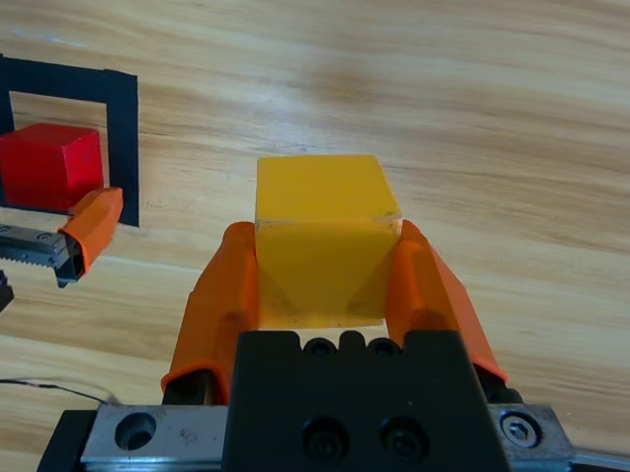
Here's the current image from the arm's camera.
Question: For a person facing the camera, which one is on their left, the red cube located at (50, 162) or the plain yellow cube located at (328, 219)?
Answer: the plain yellow cube

Question: Suppose the red cube located at (50, 162) slid a tiny bit right within the picture. Would its on-screen distance from the plain yellow cube located at (328, 219) grow?
Answer: no

